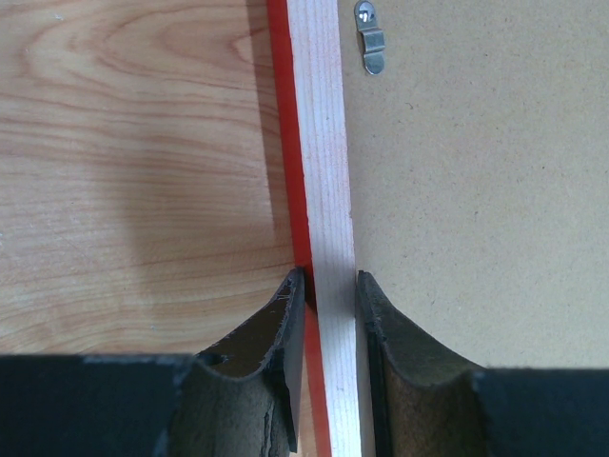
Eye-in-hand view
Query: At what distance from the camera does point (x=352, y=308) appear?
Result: The depth is 0.141 m.
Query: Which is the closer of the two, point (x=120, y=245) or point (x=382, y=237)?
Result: Point (x=120, y=245) is closest.
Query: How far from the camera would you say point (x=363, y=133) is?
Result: Approximately 0.145 m.
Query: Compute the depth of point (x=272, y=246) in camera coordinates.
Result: About 0.151 m from the camera.
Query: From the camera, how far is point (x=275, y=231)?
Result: It's about 0.150 m away.
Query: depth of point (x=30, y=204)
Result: Estimated at 0.123 m.
